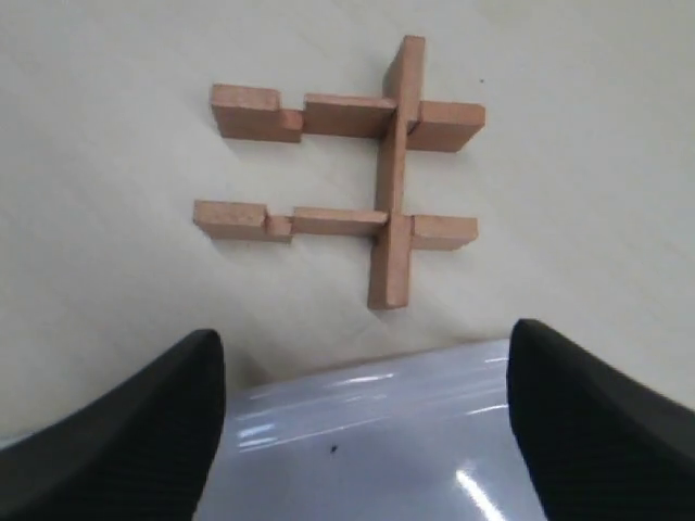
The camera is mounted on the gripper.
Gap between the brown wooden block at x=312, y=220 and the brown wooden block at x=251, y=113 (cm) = 2.6
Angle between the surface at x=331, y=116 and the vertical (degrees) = 2
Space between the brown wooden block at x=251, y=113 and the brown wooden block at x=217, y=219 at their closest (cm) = 2.5
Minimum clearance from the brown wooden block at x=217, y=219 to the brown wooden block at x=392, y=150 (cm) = 3.2
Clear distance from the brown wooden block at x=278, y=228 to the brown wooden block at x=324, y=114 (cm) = 3.0
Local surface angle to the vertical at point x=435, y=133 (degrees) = 1
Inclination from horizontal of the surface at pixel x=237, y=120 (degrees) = 88
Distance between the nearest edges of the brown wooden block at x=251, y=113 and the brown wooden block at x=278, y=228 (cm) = 2.7
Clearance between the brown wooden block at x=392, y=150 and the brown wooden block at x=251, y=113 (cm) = 2.3
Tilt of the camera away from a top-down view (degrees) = 10
